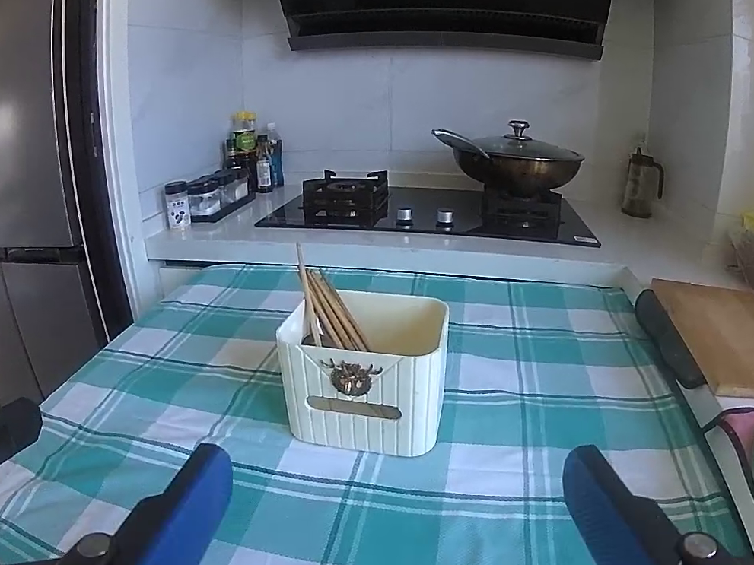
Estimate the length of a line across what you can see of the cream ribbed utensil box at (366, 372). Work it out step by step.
Physical span ≈ 15.9 cm
Endpoints: (280, 366), (444, 378)
Apparent span = √((444 - 280)² + (378 - 366)²) = 164 px
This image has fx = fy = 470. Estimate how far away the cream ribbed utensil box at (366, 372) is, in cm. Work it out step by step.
Distance from the camera = focal length × physical span / apparent span = 470 × 15.9 / 164 = 45.6 cm
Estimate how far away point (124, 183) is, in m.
0.850
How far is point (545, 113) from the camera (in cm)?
122.3
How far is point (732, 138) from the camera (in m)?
0.726
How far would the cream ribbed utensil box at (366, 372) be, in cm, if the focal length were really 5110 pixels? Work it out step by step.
Distance from the camera = focal length × physical span / apparent span = 5110 × 15.9 / 164 = 495.4 cm
